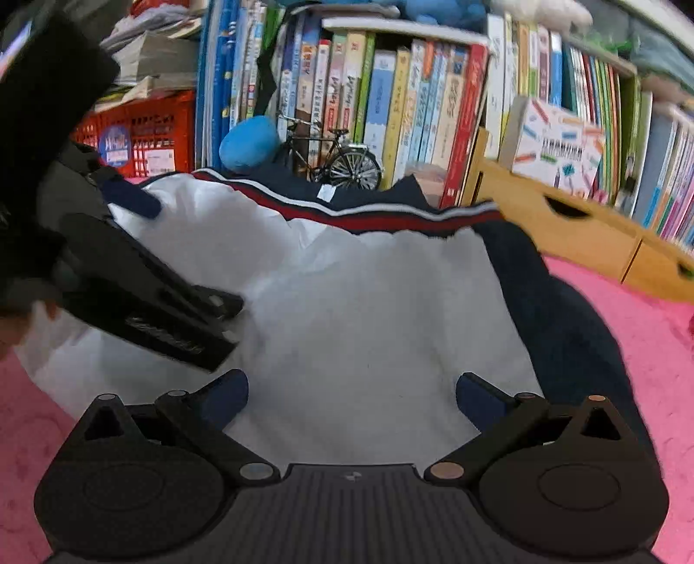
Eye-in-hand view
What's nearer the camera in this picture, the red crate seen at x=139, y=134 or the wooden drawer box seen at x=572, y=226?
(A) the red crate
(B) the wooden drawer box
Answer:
B
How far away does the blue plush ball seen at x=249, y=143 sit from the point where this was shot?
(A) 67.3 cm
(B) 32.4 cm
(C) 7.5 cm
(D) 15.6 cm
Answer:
B
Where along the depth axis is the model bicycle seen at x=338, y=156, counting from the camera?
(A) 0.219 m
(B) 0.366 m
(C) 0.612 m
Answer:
B
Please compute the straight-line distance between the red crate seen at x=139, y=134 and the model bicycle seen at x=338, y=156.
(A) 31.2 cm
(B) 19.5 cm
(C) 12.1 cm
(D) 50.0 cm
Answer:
A
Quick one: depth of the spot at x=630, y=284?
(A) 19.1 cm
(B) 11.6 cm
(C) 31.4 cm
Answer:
C
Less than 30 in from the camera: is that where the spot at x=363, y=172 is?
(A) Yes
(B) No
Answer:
A
